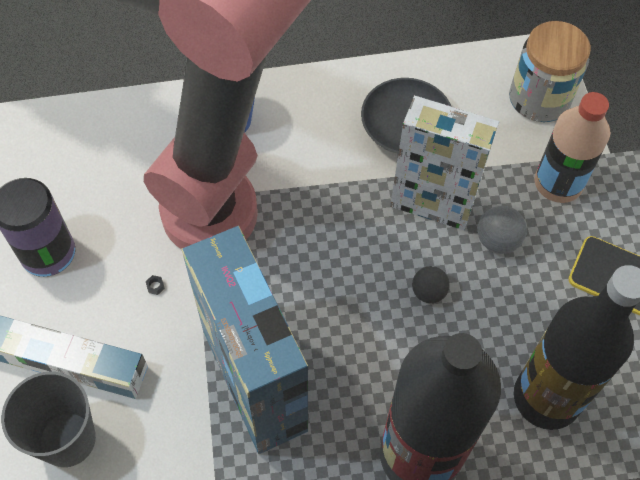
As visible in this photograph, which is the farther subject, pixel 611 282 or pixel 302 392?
pixel 302 392

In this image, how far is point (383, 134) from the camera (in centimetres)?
119.1

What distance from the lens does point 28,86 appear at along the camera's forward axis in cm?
207.5

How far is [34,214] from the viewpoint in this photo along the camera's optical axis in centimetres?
99.9

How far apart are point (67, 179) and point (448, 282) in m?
0.484

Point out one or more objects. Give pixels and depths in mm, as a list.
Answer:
- box (249,338): 842 mm
- bottle (574,149): 1052 mm

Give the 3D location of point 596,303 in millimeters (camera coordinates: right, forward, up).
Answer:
(240, 814, -55)

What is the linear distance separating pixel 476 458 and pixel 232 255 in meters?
0.356

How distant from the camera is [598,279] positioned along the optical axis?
3.596 ft

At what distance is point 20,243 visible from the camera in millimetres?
1020

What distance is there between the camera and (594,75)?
2106 mm

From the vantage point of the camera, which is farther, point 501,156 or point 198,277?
point 501,156

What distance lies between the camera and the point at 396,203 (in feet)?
3.722

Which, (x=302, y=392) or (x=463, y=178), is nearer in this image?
(x=302, y=392)

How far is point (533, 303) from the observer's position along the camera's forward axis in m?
1.090

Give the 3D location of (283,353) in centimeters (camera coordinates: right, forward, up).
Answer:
(-3.3, 83.6, -10.1)

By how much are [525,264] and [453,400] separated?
0.393 meters

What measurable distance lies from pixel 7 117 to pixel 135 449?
475 millimetres
